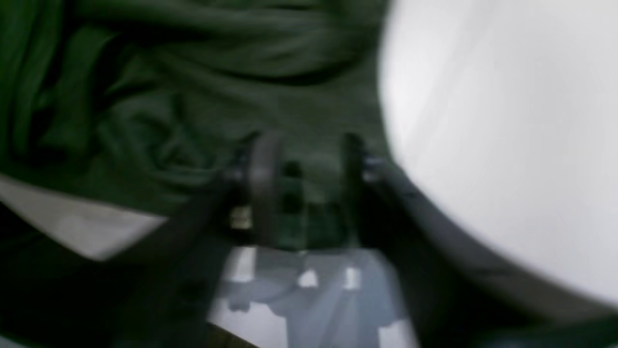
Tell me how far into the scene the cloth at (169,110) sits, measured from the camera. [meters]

0.164 m.

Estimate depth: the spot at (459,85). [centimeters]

15.6 cm.

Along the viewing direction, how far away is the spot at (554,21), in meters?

It's 0.144 m away.

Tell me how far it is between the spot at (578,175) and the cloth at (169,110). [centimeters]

I'd say 24.4 cm.

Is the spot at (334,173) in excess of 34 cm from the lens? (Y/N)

N

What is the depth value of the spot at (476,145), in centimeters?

The camera is 15.7 cm from the spot at (476,145).

